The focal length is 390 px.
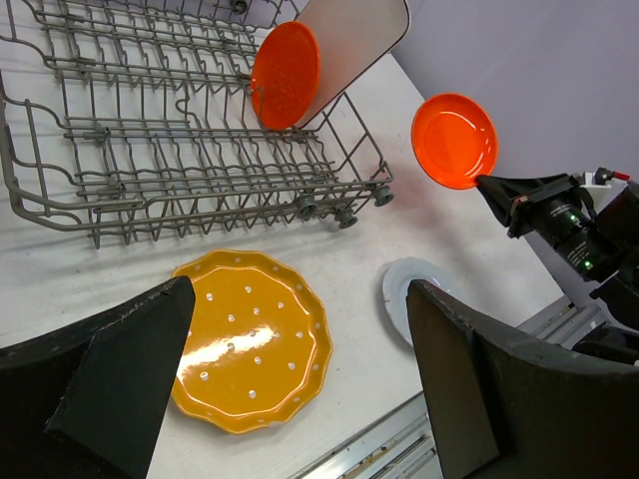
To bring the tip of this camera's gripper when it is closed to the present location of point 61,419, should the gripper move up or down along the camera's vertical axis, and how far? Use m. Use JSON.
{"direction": "down", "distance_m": 0.017}

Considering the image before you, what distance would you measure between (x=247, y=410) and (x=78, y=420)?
1.089ft

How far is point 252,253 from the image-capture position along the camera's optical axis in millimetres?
461

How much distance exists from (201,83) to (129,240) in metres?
0.300

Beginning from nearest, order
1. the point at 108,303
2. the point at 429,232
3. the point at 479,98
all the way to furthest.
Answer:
the point at 108,303
the point at 429,232
the point at 479,98

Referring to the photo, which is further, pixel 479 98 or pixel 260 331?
pixel 479 98

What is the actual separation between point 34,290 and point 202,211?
19.2 cm

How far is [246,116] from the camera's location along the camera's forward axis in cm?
60.3

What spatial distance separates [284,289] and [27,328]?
253 millimetres

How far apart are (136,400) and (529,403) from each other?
93mm

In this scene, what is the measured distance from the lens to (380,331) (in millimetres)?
513

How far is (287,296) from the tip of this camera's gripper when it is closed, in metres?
0.320

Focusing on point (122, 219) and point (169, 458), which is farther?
point (122, 219)

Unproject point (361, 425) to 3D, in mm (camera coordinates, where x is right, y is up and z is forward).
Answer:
(56, -205, 437)

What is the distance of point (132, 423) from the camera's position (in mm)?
102

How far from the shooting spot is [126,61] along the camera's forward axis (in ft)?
1.786

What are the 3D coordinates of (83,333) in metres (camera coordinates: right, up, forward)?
(-0.052, -0.021, 0.089)

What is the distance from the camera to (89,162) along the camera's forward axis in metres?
0.447

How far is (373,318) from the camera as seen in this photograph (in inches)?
20.41

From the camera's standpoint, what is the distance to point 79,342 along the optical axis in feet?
0.272

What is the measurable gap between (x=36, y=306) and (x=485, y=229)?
0.702 m

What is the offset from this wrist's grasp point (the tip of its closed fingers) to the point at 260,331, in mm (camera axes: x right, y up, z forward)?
(-52, -81, 281)

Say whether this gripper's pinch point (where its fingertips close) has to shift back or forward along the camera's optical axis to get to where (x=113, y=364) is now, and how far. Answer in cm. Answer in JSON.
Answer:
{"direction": "back", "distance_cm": 5.7}

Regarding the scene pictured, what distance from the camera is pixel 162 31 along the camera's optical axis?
2.008 ft

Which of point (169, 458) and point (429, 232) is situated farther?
point (429, 232)

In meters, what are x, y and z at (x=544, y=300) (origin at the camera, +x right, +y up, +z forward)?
(0.424, -0.105, 0.707)

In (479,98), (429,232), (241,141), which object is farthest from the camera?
(479,98)
